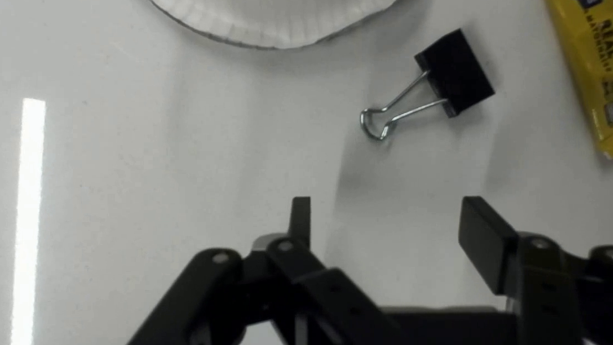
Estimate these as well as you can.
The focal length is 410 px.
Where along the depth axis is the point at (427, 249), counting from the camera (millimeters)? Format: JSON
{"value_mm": 201}
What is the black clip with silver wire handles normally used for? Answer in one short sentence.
It is used to hold sheets of paper together.
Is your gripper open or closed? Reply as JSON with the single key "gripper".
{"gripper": "open"}
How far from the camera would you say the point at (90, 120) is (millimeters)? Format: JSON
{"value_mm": 183}
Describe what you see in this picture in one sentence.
Black gripper fingers are over a white surface that holds a black binder clip, part of a white paper plate or bowl with a fluted rim, and part of a yellow packet.
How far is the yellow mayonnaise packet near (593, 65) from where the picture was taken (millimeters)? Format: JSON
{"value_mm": 178}
